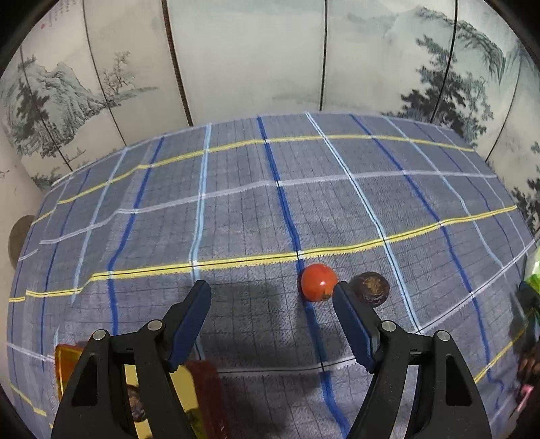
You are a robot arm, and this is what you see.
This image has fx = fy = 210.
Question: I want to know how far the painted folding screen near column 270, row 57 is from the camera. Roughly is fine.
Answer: 51 centimetres

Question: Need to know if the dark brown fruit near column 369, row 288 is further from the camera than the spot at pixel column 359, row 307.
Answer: Yes

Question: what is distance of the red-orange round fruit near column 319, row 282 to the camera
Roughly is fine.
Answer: 16 centimetres

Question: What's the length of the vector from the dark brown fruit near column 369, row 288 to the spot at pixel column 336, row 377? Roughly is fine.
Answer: 8 centimetres

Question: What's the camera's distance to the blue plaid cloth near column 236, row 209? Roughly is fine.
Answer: 24 centimetres

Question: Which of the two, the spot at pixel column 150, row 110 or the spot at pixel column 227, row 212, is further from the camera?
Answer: The spot at pixel column 150, row 110

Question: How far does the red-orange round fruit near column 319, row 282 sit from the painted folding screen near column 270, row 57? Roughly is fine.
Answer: 69 centimetres

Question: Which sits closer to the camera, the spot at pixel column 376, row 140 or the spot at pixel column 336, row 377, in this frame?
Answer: The spot at pixel column 336, row 377

